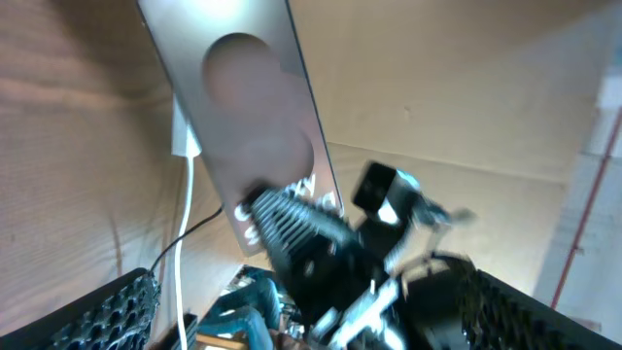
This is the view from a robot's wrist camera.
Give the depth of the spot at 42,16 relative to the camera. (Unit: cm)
24.2 cm.

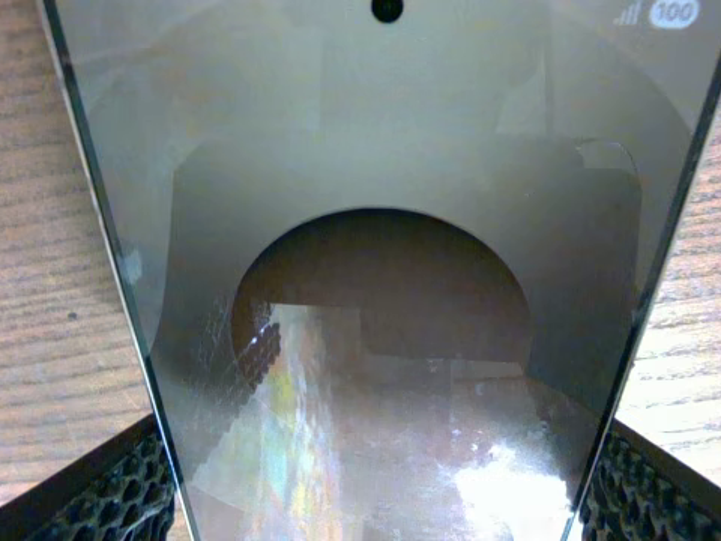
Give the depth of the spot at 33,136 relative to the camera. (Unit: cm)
9.5 cm.

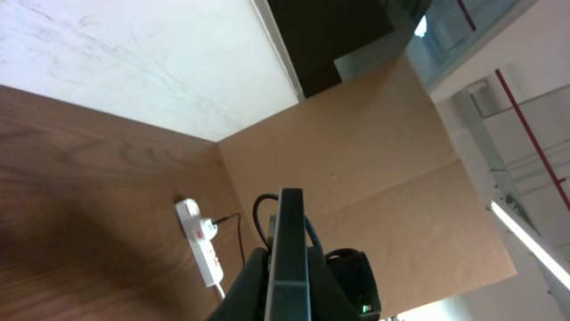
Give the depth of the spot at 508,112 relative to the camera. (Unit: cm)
261.7 cm.

